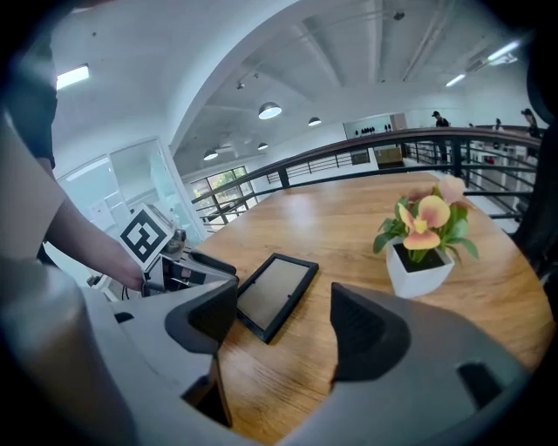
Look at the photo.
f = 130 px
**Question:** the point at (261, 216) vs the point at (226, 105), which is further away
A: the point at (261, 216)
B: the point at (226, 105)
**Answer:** B

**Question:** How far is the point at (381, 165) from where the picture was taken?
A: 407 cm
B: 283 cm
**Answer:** A

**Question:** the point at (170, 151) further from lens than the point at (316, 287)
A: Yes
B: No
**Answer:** A

